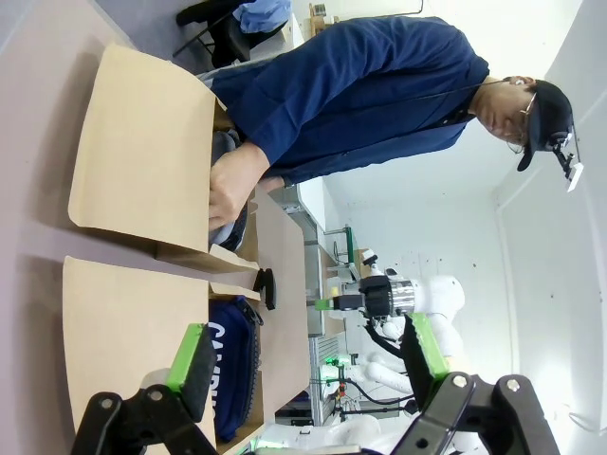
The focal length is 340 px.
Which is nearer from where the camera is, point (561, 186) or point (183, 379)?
point (183, 379)

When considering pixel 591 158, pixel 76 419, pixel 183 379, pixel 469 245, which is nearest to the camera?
pixel 183 379

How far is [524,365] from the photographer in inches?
107.30

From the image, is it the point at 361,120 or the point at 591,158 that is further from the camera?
the point at 591,158

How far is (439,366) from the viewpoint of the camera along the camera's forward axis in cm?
10.6

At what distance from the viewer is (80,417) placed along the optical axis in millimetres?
212

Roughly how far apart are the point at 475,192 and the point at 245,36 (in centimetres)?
292.5

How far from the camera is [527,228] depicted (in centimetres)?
277.6

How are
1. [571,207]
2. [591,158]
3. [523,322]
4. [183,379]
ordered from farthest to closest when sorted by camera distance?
1. [523,322]
2. [571,207]
3. [591,158]
4. [183,379]

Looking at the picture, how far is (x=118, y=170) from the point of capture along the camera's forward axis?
0.315 metres

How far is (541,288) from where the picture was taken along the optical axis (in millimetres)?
2532

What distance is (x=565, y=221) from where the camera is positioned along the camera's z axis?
2139 mm

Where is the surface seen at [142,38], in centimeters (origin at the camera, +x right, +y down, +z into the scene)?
(-82.2, -99.1, 142.2)

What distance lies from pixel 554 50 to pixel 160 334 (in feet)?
9.473

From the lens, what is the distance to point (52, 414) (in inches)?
8.92

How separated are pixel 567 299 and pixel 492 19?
214.1 centimetres

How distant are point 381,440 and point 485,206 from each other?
3.291m

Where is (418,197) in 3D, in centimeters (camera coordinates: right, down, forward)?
(128.1, -38.9, 367.5)

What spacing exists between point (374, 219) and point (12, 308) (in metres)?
3.723

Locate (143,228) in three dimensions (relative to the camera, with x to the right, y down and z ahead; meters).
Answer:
(-0.168, -0.004, 0.334)

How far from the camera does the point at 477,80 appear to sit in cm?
63.3

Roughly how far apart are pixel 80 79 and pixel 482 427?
0.452 meters

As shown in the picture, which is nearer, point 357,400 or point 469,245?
point 357,400
